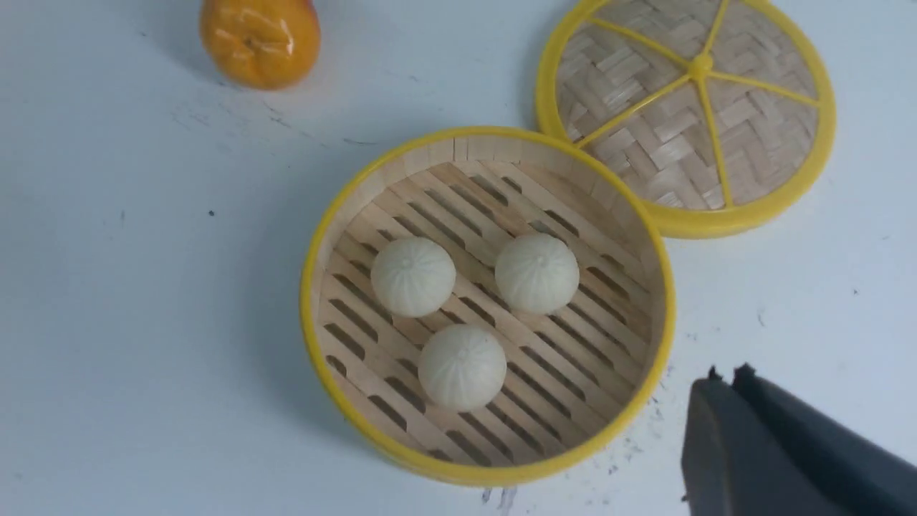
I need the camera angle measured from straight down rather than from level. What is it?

21°.

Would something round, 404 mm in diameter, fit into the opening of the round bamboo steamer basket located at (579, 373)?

No.

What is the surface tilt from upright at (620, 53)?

78°.

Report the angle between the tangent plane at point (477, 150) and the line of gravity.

3°.

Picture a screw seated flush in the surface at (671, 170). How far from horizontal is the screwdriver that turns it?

75°.

